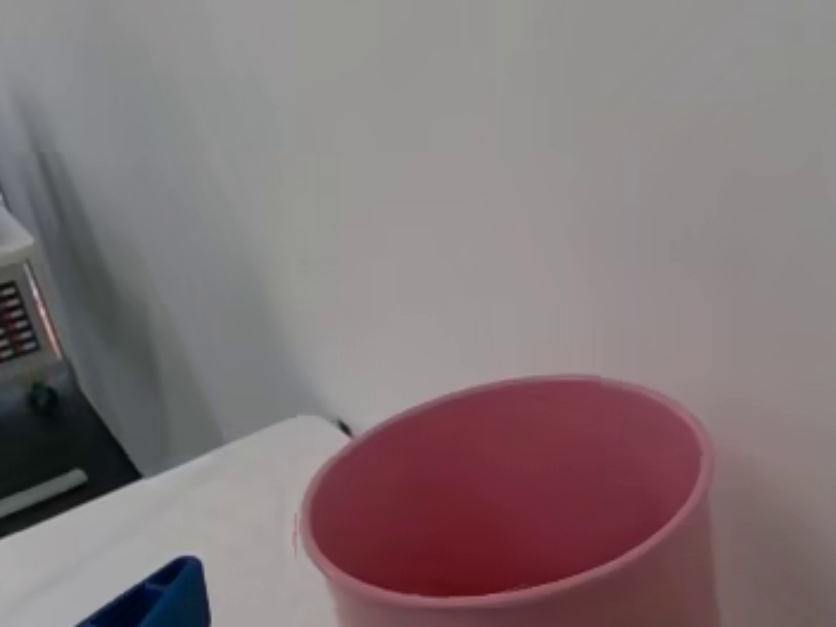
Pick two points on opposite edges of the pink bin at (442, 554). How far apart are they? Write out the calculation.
Actual span: about 13.7 cm
Edge pixels: (328, 578), (706, 517)
Span in pixels = sqrt((706 - 328)^2 + (578 - 517)^2) = 383 px
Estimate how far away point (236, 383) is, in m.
1.254
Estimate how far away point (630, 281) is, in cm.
47.4
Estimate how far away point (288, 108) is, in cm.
76.3
